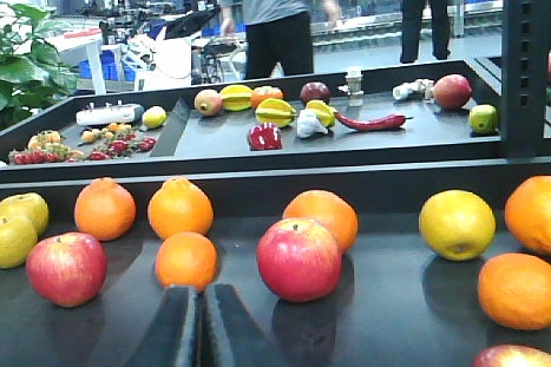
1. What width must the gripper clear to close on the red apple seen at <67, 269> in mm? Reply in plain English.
The red apple seen at <67, 269>: about 95 mm.
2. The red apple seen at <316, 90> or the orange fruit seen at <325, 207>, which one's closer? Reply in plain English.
Should be the orange fruit.
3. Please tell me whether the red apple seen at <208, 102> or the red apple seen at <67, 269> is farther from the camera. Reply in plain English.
The red apple seen at <208, 102> is the farther one.
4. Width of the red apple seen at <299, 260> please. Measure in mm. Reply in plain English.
Close to 91 mm.
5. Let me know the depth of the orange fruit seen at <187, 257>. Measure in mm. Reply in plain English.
690 mm from the camera.
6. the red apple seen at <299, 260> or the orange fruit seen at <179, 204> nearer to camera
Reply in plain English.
I'd say the red apple.
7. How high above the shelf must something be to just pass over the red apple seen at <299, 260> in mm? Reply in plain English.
It reaches 83 mm.
